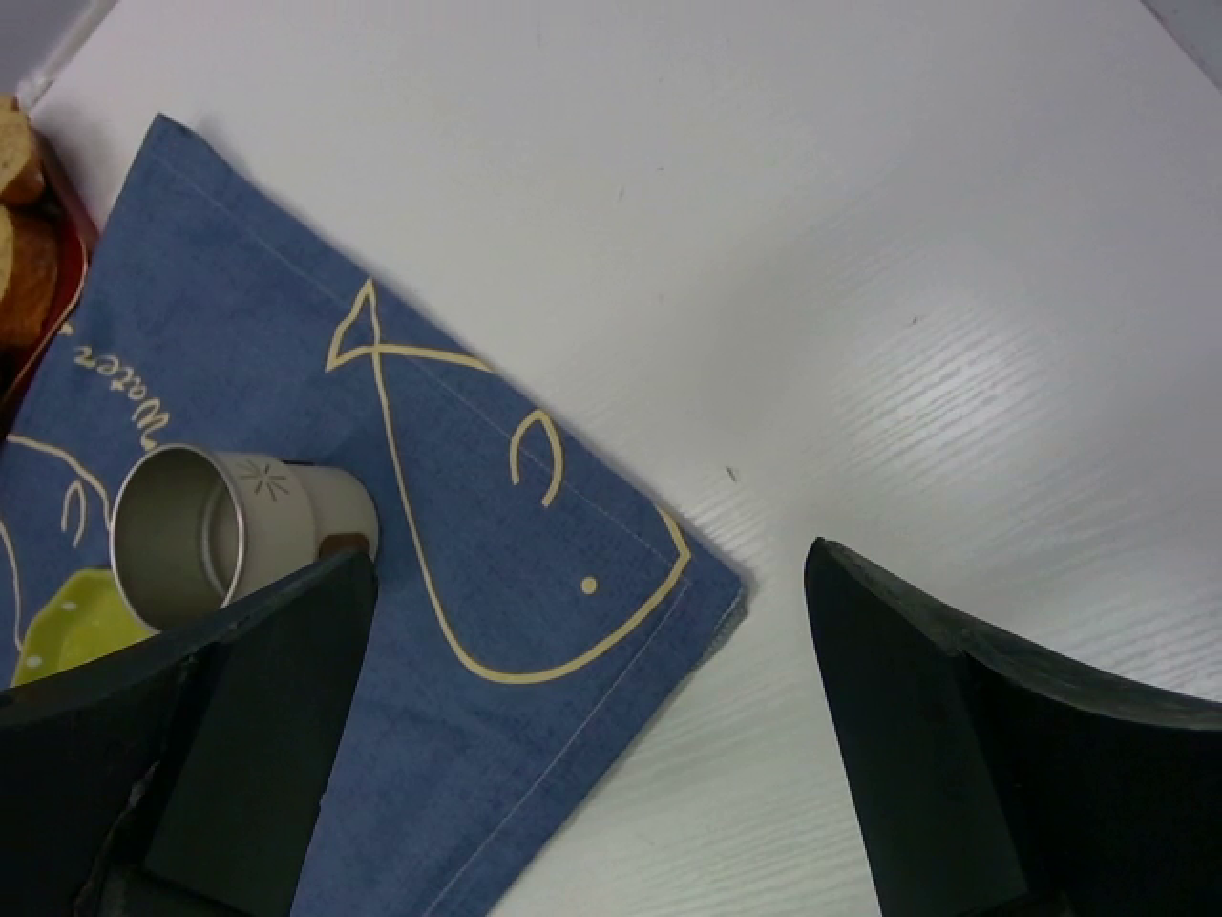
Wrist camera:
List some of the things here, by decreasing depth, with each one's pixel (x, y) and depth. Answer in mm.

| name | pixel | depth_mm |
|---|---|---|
| bread slice | [27, 243] | 457 |
| red tray | [77, 235] | 457 |
| yellow-green plastic object | [88, 619] | 420 |
| metal cup | [195, 532] | 331 |
| blue cloth placemat | [535, 612] | 310 |

